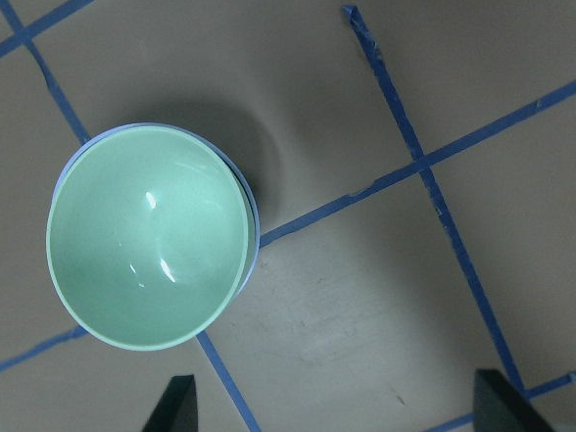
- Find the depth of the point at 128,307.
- approx. 348 mm
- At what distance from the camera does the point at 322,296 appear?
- approx. 403 mm
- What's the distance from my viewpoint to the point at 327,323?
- approx. 408 mm
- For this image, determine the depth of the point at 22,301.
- approx. 416 mm
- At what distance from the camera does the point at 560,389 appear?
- approx. 411 mm
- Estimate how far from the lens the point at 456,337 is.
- approx. 405 mm
